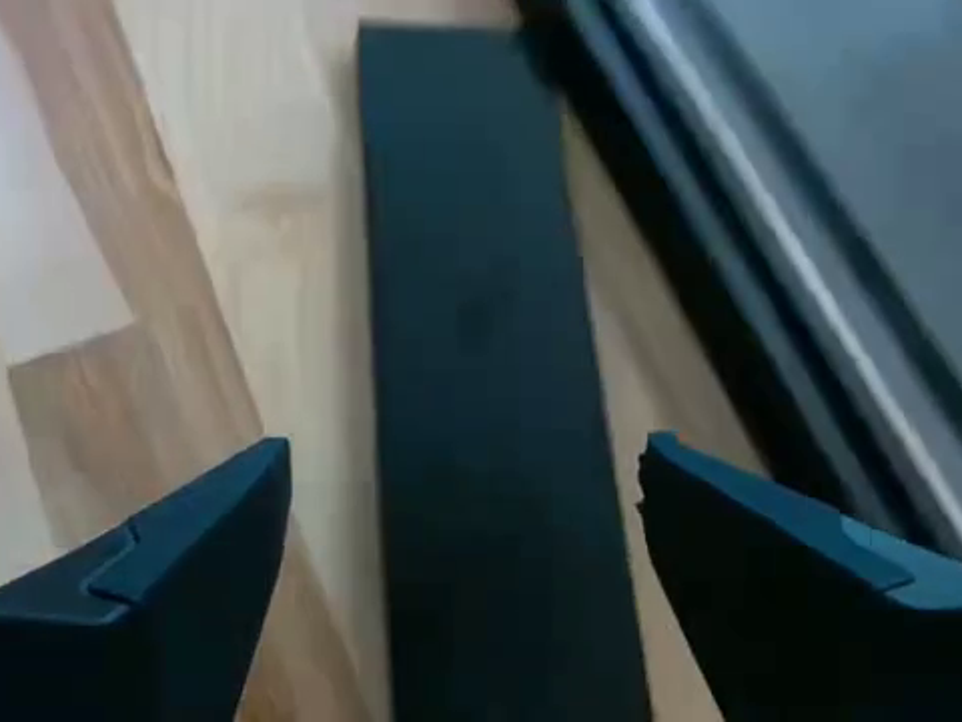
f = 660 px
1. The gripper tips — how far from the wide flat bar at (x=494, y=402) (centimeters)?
2.9 centimeters, roughly.
